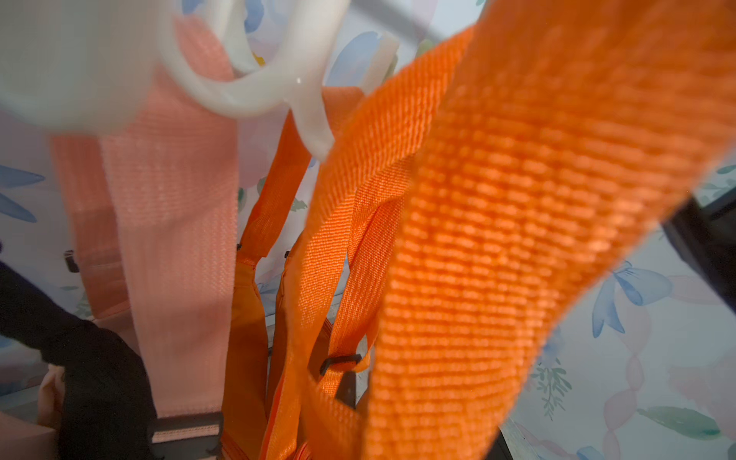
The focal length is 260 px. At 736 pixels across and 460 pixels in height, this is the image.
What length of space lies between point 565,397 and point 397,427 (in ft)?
2.413

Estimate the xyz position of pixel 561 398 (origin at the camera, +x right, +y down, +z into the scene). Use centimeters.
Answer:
(44.2, 33.9, 56.9)

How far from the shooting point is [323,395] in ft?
0.229

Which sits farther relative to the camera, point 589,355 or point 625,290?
point 589,355

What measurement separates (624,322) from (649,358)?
0.202 ft

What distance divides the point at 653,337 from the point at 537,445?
0.356 m

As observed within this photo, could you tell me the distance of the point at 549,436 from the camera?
59.3 cm

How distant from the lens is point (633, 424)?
48.3 cm

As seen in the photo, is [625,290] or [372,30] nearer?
[372,30]

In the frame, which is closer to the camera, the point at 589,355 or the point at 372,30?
the point at 372,30

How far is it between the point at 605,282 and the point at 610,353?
13.0cm

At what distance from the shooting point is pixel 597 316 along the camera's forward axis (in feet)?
1.676

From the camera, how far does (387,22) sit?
0.274 metres

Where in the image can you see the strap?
[498,239]

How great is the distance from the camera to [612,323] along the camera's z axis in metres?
0.493

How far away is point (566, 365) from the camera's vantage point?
558mm

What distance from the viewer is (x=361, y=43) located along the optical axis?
0.275 m

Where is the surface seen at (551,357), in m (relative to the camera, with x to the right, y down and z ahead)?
(0.425, 0.259, 0.579)
